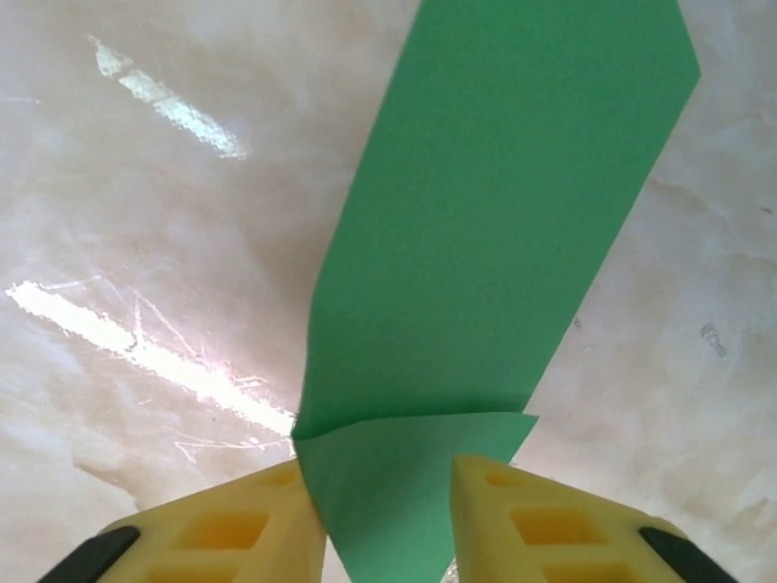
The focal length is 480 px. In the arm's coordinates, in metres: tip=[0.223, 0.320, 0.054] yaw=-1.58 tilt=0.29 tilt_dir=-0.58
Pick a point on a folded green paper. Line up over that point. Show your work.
Folded green paper: pixel (486, 243)
Spot straight below the gripper: (363, 384)
Gap right in the image ≈ 0.033 m
Gap up in the image ≈ 0.041 m
Image right, in the arm's axes = (cos(yaw), sin(yaw)) = (cos(-1.58), sin(-1.58)) = (-0.009, -1.000)
Image up, in the arm's axes = (-sin(yaw), cos(yaw)) = (1.000, -0.009)
Move = gap right * image right + gap up * image up = 0.033 * (-0.009, -1.000) + 0.041 * (1.000, -0.009) = (0.041, -0.033) m
Goal = tip + move = (0.223, 0.320) + (0.041, -0.033) = (0.264, 0.287) m
Length of the move = sqrt(0.041^2 + (-0.033)^2) = 0.053 m
Lined up before moving (within 0.02 m)? 0.053 >= 0.02, so no
